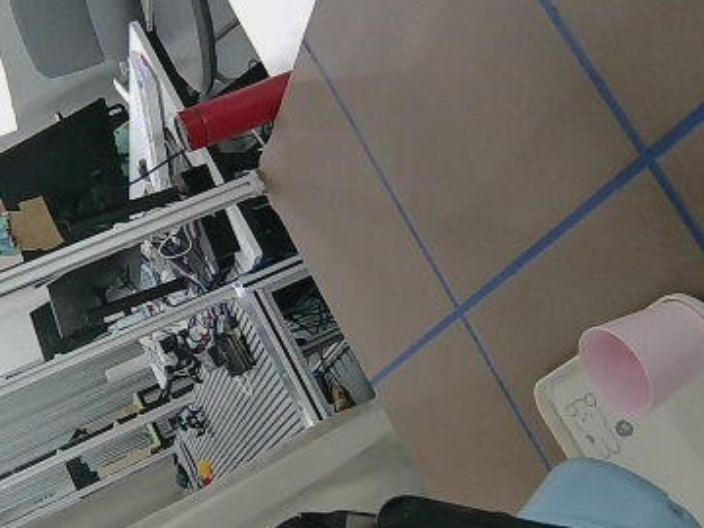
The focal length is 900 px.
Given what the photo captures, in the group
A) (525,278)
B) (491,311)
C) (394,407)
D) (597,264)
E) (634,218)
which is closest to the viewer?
(634,218)

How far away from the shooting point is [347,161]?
1202 mm

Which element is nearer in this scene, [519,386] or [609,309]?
[609,309]

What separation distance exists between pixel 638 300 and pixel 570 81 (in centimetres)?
19.4

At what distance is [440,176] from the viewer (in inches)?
39.56

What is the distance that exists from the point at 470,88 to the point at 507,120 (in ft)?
0.187

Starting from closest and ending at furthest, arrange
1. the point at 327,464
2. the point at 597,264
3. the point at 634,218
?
the point at 634,218 < the point at 597,264 < the point at 327,464

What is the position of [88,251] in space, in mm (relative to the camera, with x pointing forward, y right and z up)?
(1396, -415, 21)

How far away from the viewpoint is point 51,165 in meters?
2.170

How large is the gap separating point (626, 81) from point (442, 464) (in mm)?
745

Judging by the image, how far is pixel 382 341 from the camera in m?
1.338

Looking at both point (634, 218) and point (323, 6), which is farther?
point (323, 6)

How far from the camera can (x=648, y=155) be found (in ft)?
2.375

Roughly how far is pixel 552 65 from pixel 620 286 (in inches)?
7.83

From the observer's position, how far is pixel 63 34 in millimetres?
3069

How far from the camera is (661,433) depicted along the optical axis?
844 millimetres

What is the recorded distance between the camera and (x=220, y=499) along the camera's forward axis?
1.857m

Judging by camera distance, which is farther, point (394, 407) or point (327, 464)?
point (327, 464)

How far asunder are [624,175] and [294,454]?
1.298 meters

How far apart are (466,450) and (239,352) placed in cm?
108.3

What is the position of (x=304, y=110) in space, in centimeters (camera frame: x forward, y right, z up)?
(125.7, -6.7, 21.2)

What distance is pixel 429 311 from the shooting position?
1162 mm

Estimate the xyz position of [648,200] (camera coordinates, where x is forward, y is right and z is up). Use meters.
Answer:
(0.743, 0.231, 0.049)
